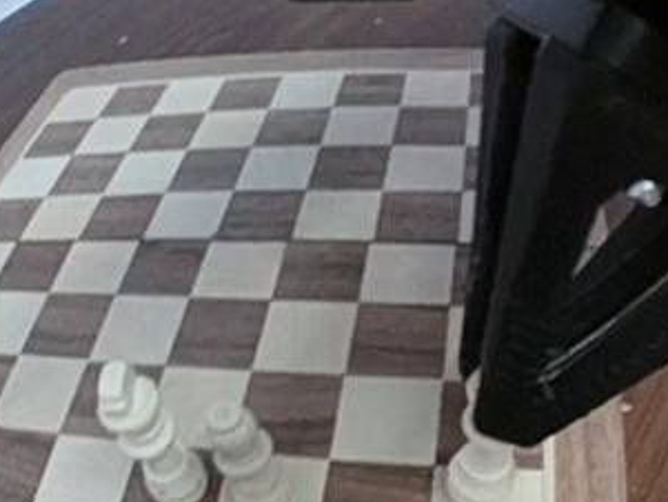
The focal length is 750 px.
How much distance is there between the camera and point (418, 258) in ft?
0.854

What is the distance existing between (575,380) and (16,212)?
26.7cm

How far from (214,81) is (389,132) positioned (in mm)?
108

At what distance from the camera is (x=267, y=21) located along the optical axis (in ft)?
1.541

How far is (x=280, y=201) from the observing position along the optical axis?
294 mm

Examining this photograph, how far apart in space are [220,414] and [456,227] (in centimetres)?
12.6

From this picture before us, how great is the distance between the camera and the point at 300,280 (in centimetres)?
26.1

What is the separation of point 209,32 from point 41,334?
0.270m

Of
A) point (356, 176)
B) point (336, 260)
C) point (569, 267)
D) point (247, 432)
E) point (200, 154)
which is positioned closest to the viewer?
point (569, 267)

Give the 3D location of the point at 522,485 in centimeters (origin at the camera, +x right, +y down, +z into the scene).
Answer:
(5.1, 6.4, 19.3)

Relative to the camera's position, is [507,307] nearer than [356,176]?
Yes

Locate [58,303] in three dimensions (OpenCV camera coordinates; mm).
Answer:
(-105, 18, 273)

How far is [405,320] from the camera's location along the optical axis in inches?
9.52

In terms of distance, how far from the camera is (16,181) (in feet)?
1.108

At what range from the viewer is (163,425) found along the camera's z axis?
188 mm

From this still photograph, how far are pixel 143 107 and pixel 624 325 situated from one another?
290mm

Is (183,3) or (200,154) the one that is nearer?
(200,154)

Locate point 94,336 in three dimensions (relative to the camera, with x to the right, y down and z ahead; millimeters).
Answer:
(-86, 29, 258)

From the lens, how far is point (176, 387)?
236mm

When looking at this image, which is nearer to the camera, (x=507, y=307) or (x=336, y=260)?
(x=507, y=307)

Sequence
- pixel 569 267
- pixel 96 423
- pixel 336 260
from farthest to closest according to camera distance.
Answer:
1. pixel 336 260
2. pixel 96 423
3. pixel 569 267

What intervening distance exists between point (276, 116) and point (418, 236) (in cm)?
10.6

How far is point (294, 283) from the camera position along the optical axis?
26.1 centimetres
